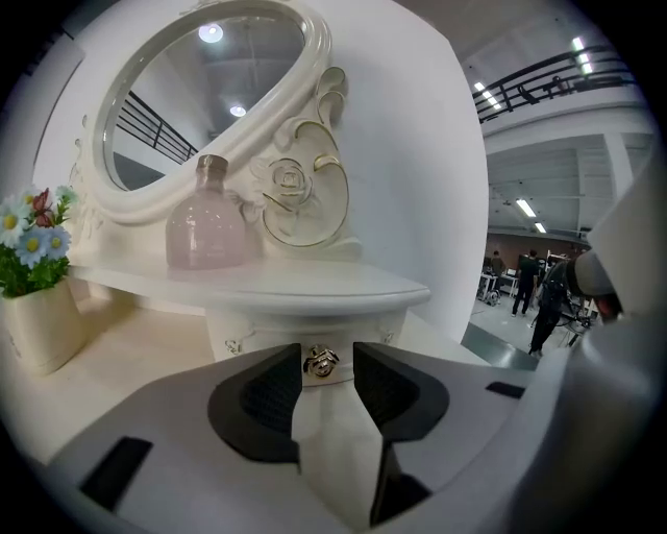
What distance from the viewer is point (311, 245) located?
20.6 cm

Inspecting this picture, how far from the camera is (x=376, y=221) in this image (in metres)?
0.272

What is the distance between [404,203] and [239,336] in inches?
12.88

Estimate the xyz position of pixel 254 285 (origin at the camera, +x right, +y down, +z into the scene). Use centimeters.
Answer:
(-4.9, 1.2, 9.5)

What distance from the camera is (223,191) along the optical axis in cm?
12.5

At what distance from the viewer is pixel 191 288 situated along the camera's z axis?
0.075 meters

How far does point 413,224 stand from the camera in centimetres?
29.3

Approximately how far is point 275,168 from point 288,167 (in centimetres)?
1.5

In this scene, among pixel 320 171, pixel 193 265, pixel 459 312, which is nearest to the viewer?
pixel 193 265

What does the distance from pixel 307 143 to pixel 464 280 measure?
498 mm

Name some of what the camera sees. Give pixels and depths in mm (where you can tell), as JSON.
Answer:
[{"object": "distant people", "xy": [532, 281]}, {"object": "flower pot", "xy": [36, 323]}, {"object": "drawer knob", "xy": [321, 361], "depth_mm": 109}]

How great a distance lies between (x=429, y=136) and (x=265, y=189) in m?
0.379

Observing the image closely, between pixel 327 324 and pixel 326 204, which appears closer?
pixel 327 324

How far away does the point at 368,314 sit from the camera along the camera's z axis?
0.333 feet

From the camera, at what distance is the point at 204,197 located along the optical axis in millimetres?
111

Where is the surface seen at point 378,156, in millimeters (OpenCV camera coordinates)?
(86, -203, 248)

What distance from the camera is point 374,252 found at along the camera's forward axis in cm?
28.2

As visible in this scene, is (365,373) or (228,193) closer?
(365,373)
